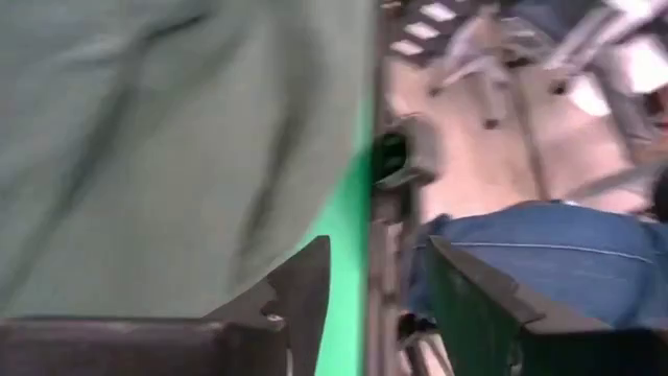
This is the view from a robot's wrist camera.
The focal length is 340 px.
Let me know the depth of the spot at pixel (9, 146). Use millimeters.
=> In camera coordinates, the spot at pixel (9, 146) has a depth of 159 millimeters.
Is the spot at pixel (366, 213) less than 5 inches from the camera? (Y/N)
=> N.
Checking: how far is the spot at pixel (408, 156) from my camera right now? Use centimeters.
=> The camera is separated from the spot at pixel (408, 156) by 23.5 centimeters.
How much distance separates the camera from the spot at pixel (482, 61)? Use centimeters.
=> The estimated depth of the spot at pixel (482, 61) from the camera is 203.7 centimeters.
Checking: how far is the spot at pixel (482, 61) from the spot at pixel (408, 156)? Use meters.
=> The segment joining the spot at pixel (482, 61) and the spot at pixel (408, 156) has a length of 2.128 meters.
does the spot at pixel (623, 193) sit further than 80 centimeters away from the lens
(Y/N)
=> Y.
